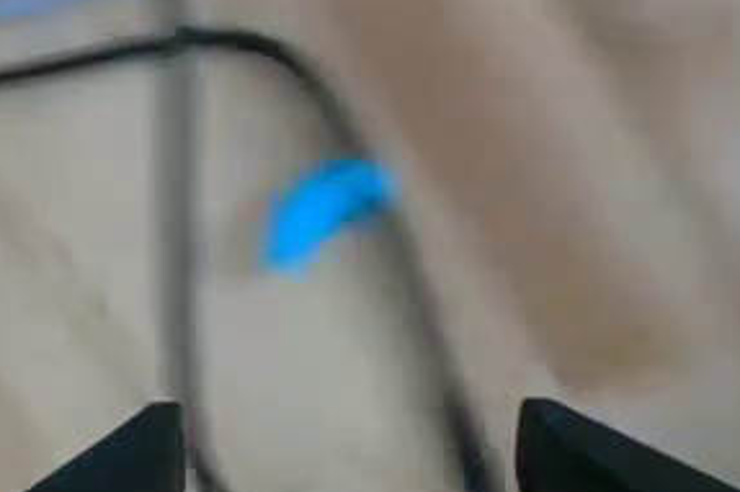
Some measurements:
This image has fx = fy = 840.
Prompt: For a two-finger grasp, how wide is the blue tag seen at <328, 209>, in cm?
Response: 1.6 centimeters

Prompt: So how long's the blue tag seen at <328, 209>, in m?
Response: 0.037 meters

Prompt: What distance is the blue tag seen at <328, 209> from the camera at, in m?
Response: 0.204 meters

